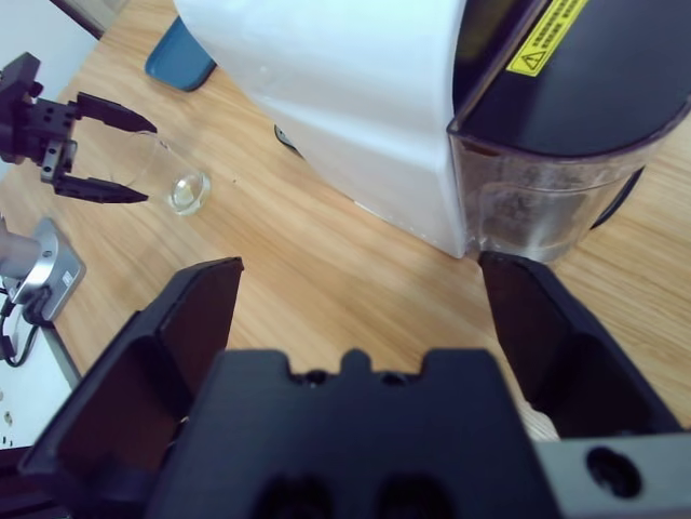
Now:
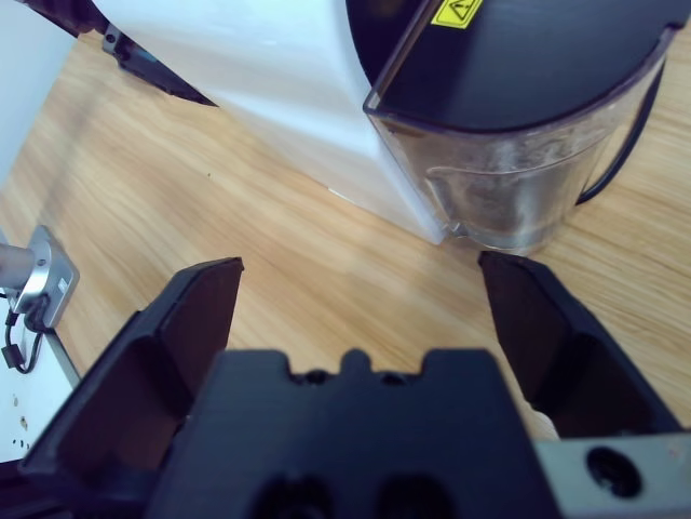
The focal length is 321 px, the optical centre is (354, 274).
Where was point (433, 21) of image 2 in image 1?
[507, 68]
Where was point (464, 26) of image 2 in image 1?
[534, 74]
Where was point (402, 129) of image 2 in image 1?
[478, 148]
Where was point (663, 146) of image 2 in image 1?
[659, 185]
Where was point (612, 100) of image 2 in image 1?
[653, 141]
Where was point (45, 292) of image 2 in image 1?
[47, 284]
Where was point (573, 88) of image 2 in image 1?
[624, 129]
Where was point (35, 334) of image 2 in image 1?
[30, 327]
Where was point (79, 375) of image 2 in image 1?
[79, 373]
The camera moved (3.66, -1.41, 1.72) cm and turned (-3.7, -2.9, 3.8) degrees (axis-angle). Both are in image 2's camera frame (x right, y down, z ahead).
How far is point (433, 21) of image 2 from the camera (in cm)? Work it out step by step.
Match in image 1: (507, 68)
Lens distortion: small
Corrected for the turn = (507, 68) rotated by (3.7, 2.9, -3.8) degrees = (519, 20)
Shift in x = 519 − 433 = 86 px
Pixels from centre = 519 − 354 = 165 px
Depth = (focal length × move right − pixels from centre × move ahead) / shift = (321 × 3.66 − 165 × 1.72) / 86 = (1174.86 − 283.8) / 86 = 891.06 / 86 = 10.4 cm
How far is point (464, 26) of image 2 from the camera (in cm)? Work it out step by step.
Match in image 1: (534, 74)
Lens distortion: small
Corrected for the turn = (534, 74) rotated by (3.7, 2.9, -3.8) degrees = (549, 24)
Shift in x = 549 − 464 = 85 px
Pixels from centre = 549 − 354 = 195 px
Depth = (focal length × move right − pixels from centre × move ahead) / shift = (321 × 3.66 − 195 × 1.72) / 85 = (1174.86 − 335.4) / 85 = 839.46 / 85 = 9.9 cm
